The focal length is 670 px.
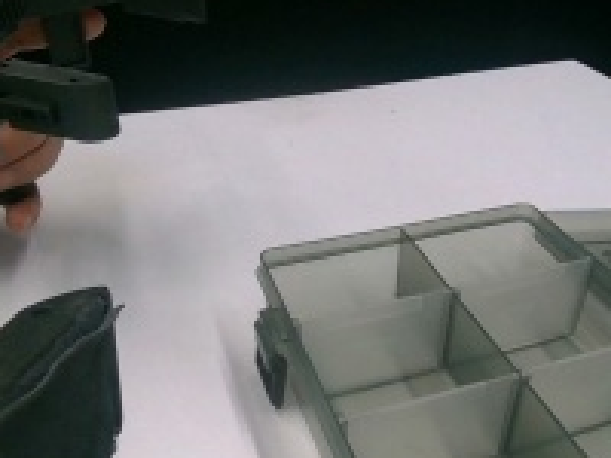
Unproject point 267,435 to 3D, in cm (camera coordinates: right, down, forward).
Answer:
(-1.4, 7.8, 24.5)

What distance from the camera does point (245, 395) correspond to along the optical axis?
0.263m

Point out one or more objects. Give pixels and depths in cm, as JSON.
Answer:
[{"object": "organizer box", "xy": [478, 416], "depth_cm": 21.4}]

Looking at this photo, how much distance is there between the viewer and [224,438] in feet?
0.804

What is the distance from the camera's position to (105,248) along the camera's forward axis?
0.356 meters

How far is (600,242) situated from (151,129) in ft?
1.021

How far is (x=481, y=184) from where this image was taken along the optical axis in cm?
40.8

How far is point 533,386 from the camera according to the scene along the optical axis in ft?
0.705

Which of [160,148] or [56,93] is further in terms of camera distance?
[160,148]

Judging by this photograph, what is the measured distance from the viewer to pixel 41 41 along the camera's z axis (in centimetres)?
31.7

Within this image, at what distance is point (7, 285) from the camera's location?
330 millimetres

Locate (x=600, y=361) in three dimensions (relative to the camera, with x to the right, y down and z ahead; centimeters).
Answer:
(10.1, 4.5, 22.0)

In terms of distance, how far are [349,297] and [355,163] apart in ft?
0.509

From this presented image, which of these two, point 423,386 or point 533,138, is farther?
point 533,138

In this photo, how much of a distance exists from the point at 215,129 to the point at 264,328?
26.1cm

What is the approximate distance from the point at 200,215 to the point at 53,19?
0.412 feet

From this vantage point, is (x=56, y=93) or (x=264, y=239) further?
(x=264, y=239)

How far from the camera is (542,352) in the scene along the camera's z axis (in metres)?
0.277
